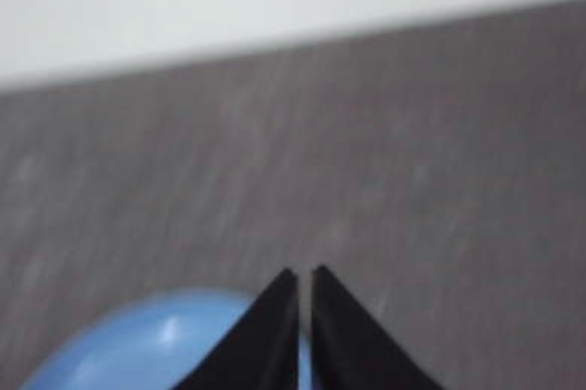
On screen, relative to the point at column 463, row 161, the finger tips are lower.
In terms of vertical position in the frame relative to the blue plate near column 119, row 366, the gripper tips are further up.
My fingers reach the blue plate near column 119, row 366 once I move 11.9 cm to the left, 23.4 cm down and 25.4 cm forward.
